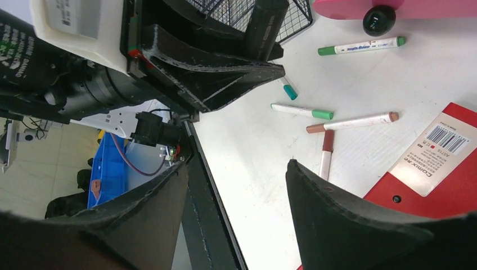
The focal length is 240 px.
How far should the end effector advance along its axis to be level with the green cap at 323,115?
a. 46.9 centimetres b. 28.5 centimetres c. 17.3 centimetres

c

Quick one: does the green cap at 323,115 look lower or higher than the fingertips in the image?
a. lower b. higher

b

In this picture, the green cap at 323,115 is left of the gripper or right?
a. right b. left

a

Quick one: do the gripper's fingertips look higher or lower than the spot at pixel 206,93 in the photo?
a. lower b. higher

a

